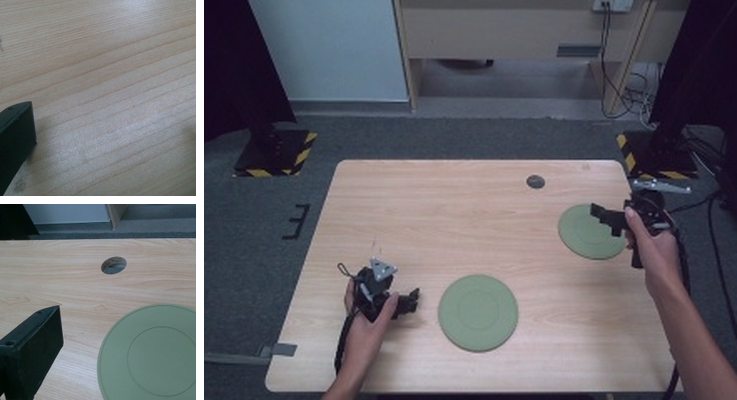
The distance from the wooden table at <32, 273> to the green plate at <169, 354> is 12.7 in.
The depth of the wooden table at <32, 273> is 15.7 in.
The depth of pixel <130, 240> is 14.6 in.
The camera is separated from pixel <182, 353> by 7.7 in.
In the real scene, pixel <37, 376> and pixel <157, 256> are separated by 11.8 in, point to point.
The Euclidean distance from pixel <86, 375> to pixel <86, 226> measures 64.1 in.
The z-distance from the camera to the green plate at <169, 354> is 7.9 in.
